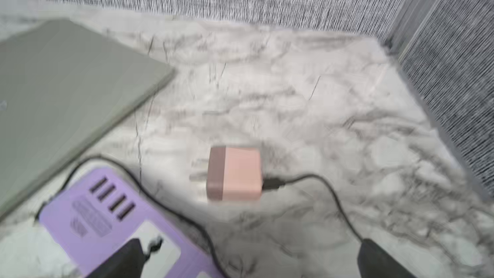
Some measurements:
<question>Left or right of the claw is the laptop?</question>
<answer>left</answer>
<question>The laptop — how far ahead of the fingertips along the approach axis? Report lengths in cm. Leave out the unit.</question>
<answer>16.9</answer>
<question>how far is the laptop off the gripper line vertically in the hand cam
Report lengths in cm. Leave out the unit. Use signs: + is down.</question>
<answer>-1.3</answer>
